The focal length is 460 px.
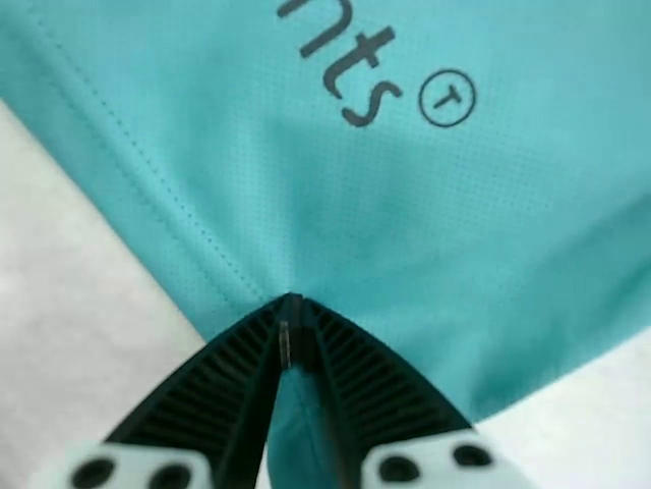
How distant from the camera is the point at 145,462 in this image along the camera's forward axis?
2.84 inches

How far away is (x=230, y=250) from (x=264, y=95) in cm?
4.0

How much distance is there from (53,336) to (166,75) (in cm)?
8.1

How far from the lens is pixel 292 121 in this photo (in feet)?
0.37

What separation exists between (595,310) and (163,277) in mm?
114

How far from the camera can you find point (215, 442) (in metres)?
0.08

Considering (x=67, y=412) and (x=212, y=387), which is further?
(x=67, y=412)

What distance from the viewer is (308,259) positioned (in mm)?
122

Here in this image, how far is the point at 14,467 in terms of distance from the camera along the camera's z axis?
5.92 inches

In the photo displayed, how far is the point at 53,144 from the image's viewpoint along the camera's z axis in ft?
0.38

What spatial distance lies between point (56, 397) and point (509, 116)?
0.15m

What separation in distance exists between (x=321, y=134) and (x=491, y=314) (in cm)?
6.5

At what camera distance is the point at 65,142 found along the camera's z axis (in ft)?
0.38

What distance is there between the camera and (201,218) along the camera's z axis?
120 mm

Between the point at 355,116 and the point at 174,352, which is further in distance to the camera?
the point at 174,352

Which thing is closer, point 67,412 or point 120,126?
point 120,126

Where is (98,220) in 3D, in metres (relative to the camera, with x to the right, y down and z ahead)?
(-0.060, -0.006, 0.122)

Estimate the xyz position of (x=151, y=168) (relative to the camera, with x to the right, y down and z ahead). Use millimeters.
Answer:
(-44, -19, 116)

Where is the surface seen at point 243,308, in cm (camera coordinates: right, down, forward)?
(-2.2, 1.7, 12.5)

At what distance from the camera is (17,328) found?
0.13m

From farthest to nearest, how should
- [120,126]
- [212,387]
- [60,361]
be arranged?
[60,361] → [120,126] → [212,387]

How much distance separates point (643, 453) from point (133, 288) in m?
0.15

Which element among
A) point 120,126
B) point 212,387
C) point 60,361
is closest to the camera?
point 212,387
